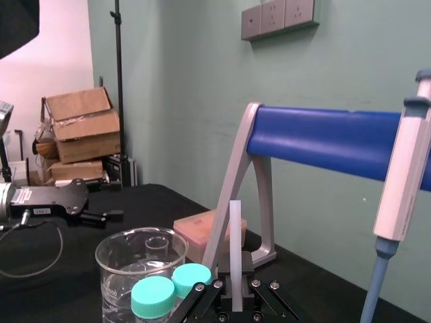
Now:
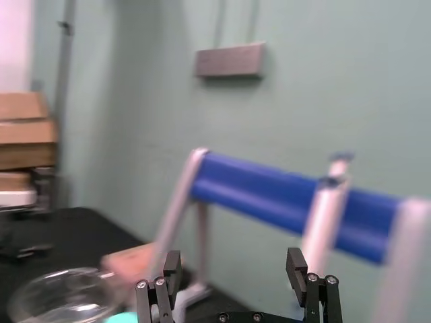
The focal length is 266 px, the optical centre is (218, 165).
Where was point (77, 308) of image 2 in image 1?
[148, 262]
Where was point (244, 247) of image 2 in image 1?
[311, 213]
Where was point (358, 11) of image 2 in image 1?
out of view
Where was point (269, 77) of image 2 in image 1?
[327, 23]
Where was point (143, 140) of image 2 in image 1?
[198, 116]
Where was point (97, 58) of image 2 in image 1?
[148, 43]
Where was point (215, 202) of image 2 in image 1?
[273, 157]
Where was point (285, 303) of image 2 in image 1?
[362, 269]
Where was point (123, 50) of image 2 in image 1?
[170, 29]
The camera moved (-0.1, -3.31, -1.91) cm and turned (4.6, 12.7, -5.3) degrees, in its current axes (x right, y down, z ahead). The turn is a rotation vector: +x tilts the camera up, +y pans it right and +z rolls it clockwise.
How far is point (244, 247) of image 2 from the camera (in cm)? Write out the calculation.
Same point in image 1: (311, 213)
Lens distortion: small
With the camera's turn undone = (311, 213) rotated by (-4.6, -12.7, 5.3) degrees = (244, 238)
Parallax in y = 238 - 247 = -9 px, too small to triangulate
Depth ≈ 80.9 cm
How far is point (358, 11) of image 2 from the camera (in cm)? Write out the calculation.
Same point in image 1: out of view, so can't triangulate
Depth ≈ 61.5 cm
